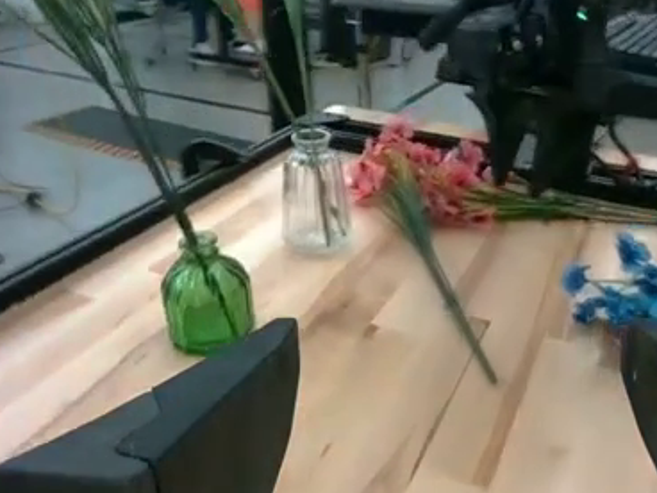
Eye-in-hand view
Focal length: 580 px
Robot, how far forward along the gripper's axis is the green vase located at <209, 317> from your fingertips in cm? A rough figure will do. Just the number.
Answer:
27
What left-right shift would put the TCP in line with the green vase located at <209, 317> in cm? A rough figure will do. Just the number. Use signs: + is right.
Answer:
-16
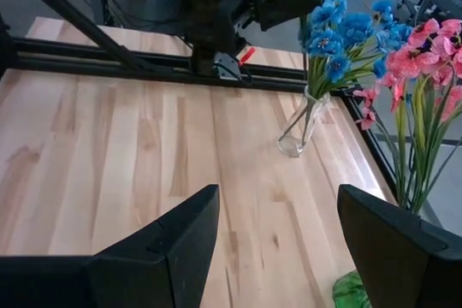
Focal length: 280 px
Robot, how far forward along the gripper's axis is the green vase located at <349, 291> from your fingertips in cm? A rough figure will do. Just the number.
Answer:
20
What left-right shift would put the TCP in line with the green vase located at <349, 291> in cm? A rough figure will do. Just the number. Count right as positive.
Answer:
12
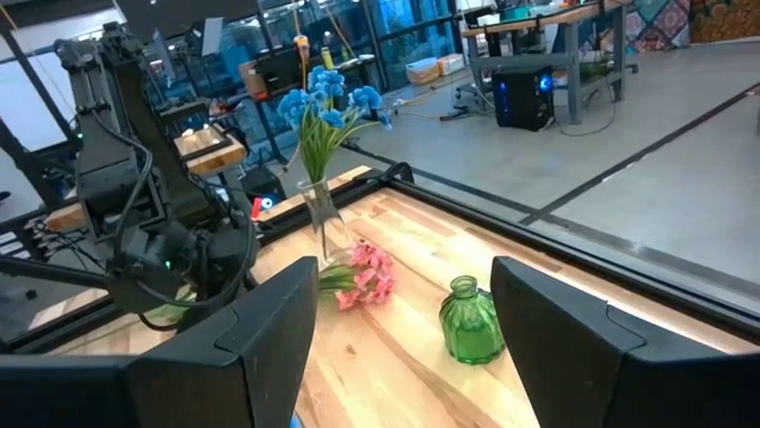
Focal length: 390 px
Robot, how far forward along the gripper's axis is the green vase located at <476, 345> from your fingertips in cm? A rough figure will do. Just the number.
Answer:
21
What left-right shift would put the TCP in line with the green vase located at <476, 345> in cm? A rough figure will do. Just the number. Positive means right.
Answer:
8
